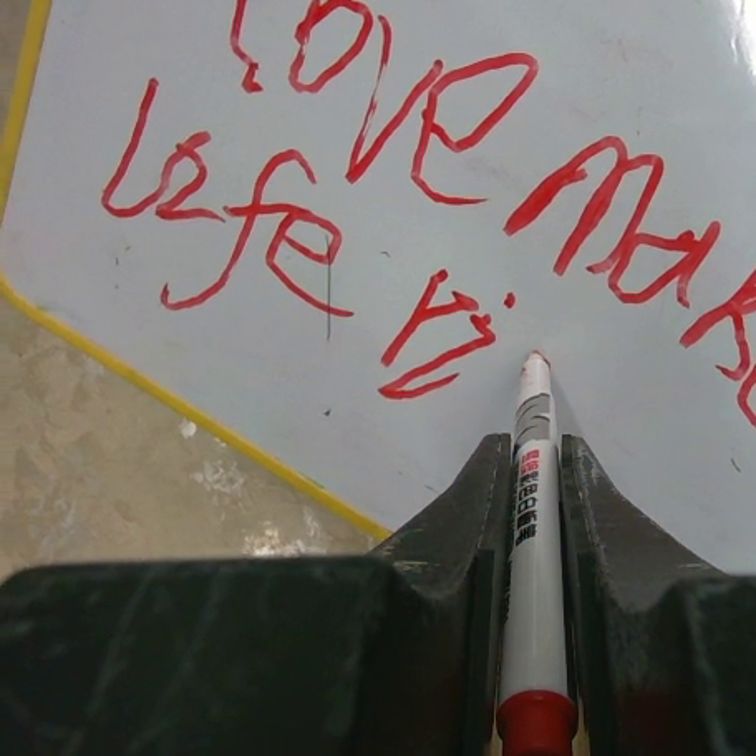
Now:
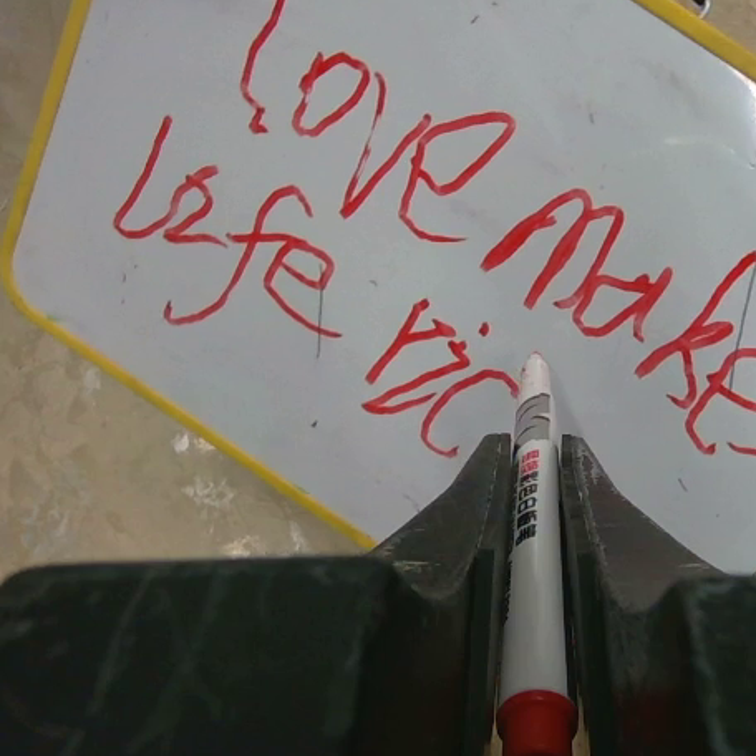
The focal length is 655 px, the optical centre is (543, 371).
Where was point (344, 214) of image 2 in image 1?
[350, 179]
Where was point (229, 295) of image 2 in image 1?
[230, 275]
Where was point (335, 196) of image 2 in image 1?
[340, 159]
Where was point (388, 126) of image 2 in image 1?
[395, 77]
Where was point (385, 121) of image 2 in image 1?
[391, 71]
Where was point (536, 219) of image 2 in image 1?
[564, 173]
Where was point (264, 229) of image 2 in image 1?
[264, 200]
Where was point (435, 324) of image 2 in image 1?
[455, 296]
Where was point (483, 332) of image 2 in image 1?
[508, 303]
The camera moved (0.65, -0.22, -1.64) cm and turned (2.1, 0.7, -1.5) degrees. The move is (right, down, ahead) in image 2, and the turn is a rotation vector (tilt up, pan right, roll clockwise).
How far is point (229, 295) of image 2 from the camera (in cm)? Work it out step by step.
In image 1: (230, 275)
Lens distortion: small
Corrected for the turn = (230, 275) rotated by (-2.1, -0.7, 1.5) degrees = (224, 291)
Disparity in x = 224 - 229 = -5 px, too small to triangulate
Depth ≈ 21.3 cm
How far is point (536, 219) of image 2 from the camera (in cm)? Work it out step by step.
In image 1: (564, 173)
Lens distortion: small
Corrected for the turn = (564, 173) rotated by (-2.1, -0.7, 1.5) degrees = (561, 199)
Disparity in x = 561 - 536 = 25 px
Pixels from centre = 561 - 543 = 18 px
Depth = (focal length · move right - pixels from centre · move ahead) / disparity = (655 · 0.65 - 18 · (-1.64)) / 25 = (425.75 - (-29.52)) / 25 = 455.27 / 25 = 18.2 cm
